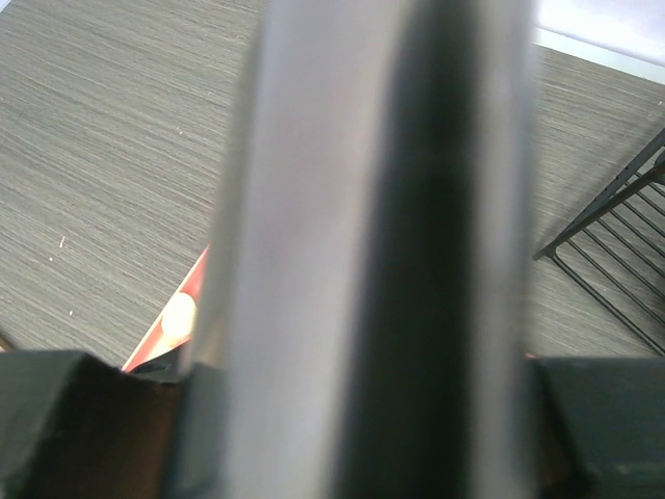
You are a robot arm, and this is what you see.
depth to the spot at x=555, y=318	307 mm
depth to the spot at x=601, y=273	311 mm
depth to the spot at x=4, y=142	398 mm
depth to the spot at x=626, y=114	350 mm
